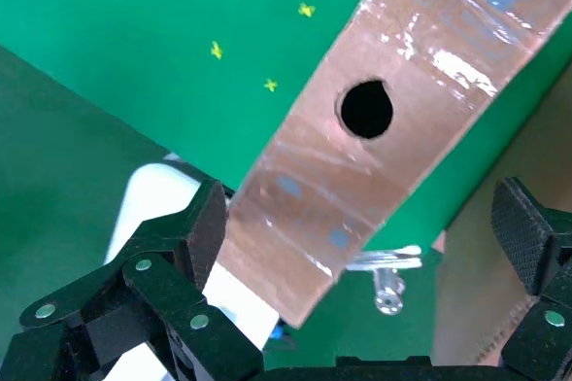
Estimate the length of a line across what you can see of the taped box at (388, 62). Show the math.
Real span ≈ 5.3 cm
Endpoints: (346, 27), (467, 129)
Span in pixels = sqrt((467 - 346)^2 + (129 - 27)^2) = 158 px
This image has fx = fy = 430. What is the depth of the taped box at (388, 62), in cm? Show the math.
Depth = focal length * real span / span in pixels = 430 * 5.3 / 158 = 14.4 cm
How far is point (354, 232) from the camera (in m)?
0.17
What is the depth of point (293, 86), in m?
0.39
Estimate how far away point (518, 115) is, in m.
0.34
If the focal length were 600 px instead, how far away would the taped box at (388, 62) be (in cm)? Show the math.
Depth = focal length * real span / span in pixels = 600 * 5.3 / 158 = 20.1 cm
